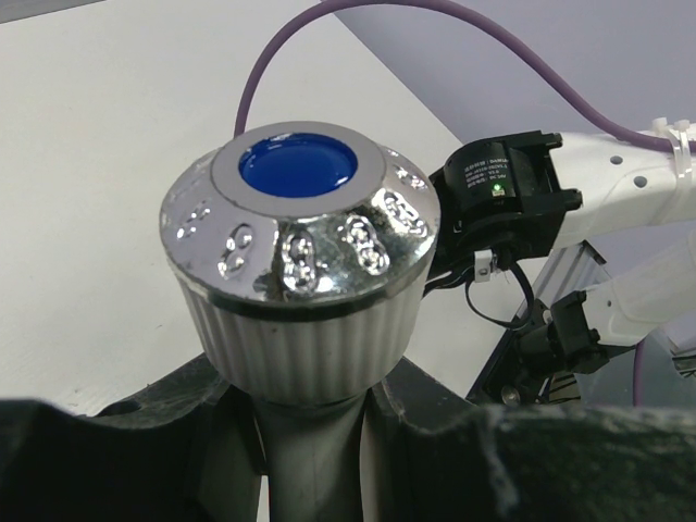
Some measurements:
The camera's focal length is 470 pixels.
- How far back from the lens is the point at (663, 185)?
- Maybe 11.7 inches.
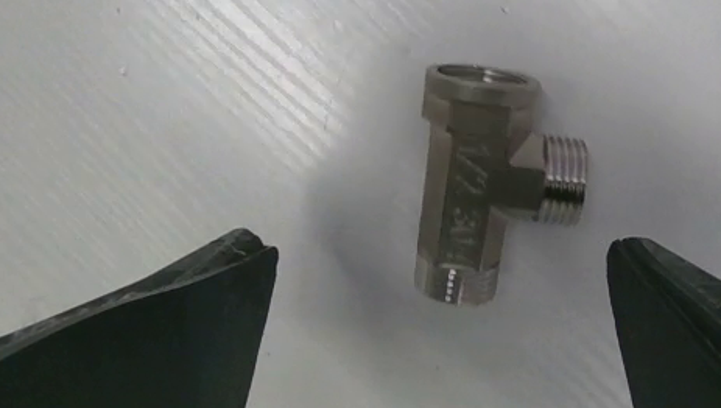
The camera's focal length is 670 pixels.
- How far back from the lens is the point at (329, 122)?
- Maybe 6.7 inches.
